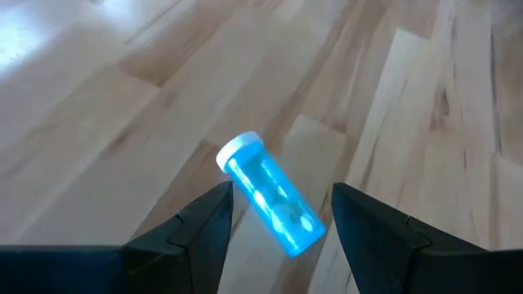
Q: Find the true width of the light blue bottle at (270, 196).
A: 2.3 centimeters
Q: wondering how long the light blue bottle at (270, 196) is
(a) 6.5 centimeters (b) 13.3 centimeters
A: (a)
